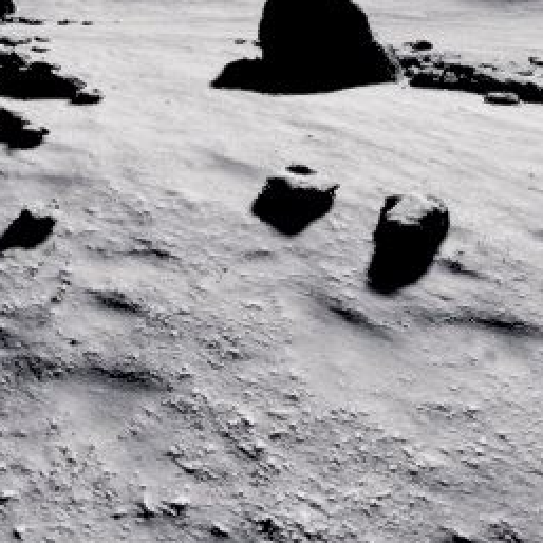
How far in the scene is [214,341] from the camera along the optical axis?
22.2 ft

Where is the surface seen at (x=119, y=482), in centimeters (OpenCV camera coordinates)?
(-124, 169, 522)

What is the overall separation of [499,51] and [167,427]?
2553cm

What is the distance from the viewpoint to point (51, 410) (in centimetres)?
572

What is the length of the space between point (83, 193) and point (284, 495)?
209 inches

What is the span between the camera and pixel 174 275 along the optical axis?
7632 mm

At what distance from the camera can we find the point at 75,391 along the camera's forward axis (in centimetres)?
593

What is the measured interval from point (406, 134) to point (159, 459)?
905 centimetres

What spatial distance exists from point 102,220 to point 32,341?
2438 millimetres

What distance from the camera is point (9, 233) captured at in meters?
7.88

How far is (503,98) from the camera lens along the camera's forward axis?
1659 centimetres

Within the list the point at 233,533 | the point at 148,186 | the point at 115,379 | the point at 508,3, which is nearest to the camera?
the point at 233,533

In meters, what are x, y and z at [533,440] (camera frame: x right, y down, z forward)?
(2.28, 1.52, 6.28)

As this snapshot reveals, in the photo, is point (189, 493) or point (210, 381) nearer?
point (189, 493)

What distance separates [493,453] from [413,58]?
17.2m

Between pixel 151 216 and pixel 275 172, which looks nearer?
pixel 151 216

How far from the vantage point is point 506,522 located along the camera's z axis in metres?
5.48

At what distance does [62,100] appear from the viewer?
39.9 feet

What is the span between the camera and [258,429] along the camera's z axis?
5887mm

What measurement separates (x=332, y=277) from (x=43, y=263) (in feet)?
11.0

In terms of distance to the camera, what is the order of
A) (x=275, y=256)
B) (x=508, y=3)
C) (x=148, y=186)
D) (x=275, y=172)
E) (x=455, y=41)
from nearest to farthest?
(x=275, y=256) < (x=148, y=186) < (x=275, y=172) < (x=455, y=41) < (x=508, y=3)

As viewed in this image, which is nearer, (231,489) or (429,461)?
(231,489)

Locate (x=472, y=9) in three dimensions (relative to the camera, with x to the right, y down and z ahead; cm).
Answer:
(1072, -1434, 3963)
